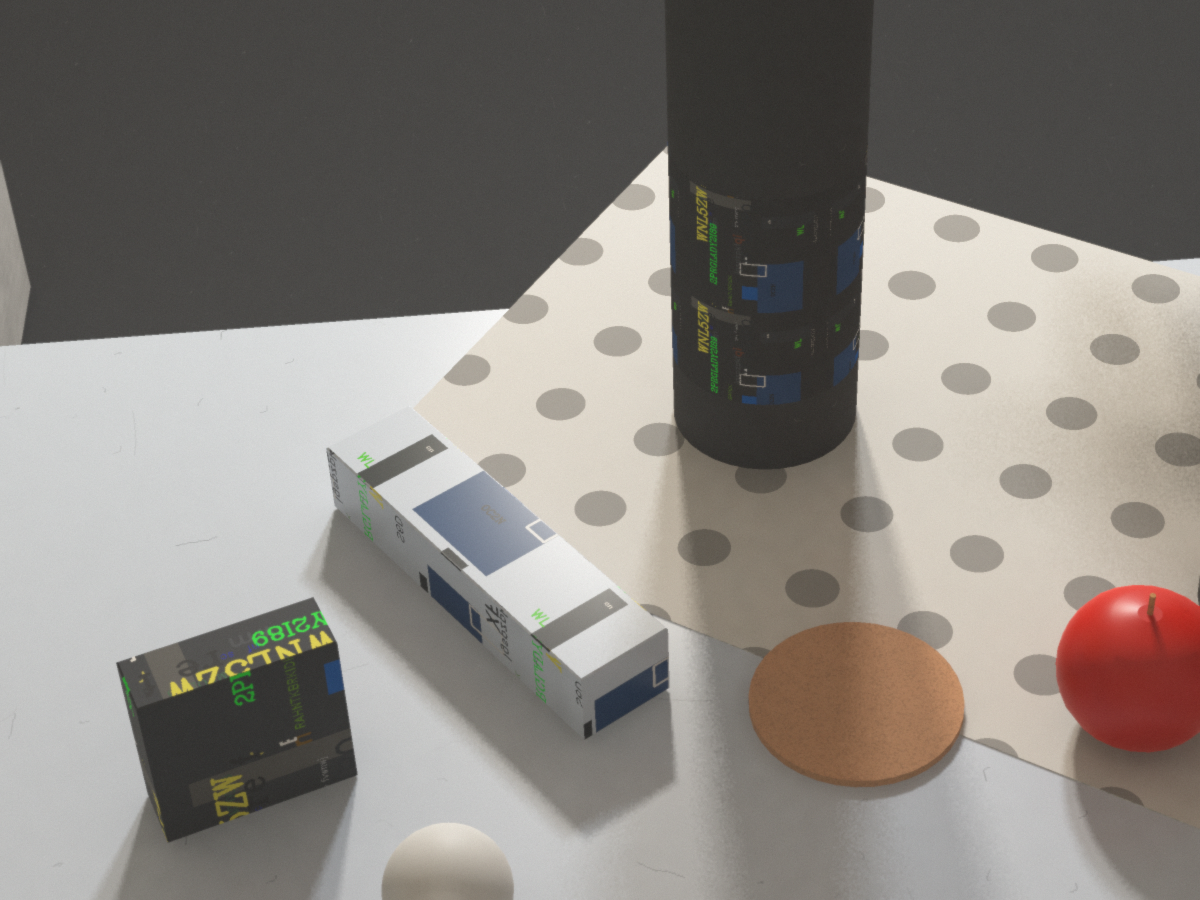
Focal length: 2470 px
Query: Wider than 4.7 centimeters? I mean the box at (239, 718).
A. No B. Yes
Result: B. Yes
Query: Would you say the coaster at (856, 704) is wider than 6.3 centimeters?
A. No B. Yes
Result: B. Yes
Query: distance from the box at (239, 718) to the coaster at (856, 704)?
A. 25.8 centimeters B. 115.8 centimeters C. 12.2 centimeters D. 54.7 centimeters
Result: A. 25.8 centimeters
